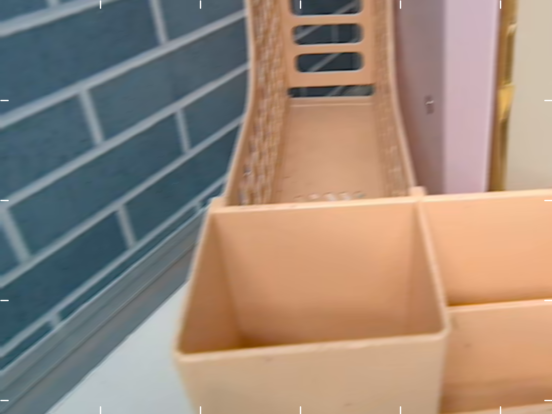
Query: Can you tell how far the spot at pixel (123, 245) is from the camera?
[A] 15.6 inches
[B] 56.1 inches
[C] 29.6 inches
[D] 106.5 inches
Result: A
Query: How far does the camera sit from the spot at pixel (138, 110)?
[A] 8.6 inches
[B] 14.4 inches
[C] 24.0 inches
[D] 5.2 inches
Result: B
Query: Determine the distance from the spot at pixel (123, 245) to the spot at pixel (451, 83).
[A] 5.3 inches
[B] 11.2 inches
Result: B
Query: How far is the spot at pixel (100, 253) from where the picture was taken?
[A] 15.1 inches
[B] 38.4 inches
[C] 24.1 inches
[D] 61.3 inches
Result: A
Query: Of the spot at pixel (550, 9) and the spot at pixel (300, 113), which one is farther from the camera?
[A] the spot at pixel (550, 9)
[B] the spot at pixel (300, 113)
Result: B
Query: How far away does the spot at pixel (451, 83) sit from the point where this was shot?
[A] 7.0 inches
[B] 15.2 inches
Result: A
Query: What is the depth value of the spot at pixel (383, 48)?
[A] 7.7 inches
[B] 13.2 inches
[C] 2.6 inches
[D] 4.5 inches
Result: B
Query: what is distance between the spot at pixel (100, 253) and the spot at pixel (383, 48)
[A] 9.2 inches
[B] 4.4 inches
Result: A
